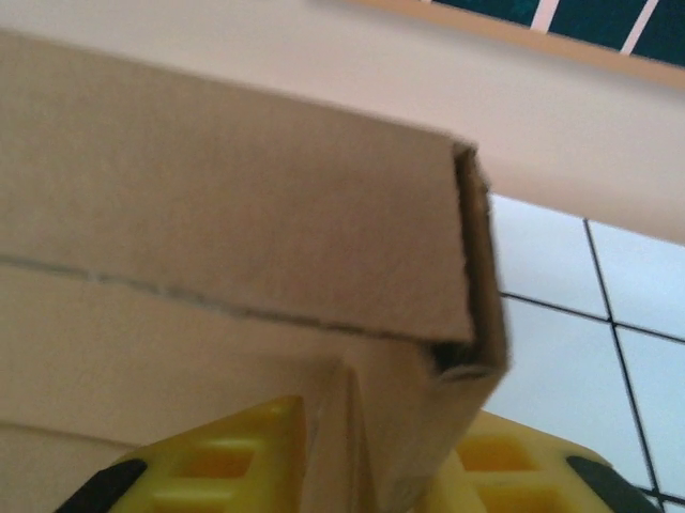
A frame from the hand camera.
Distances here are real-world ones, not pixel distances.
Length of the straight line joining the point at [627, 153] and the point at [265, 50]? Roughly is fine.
11 inches.
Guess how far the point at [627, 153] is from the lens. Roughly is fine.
12 inches.
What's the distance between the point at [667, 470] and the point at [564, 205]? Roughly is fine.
8 inches.
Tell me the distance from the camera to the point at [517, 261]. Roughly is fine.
11 inches.
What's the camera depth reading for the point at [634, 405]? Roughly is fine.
9 inches.
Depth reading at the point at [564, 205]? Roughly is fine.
13 inches.
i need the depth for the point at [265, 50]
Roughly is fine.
12 inches.
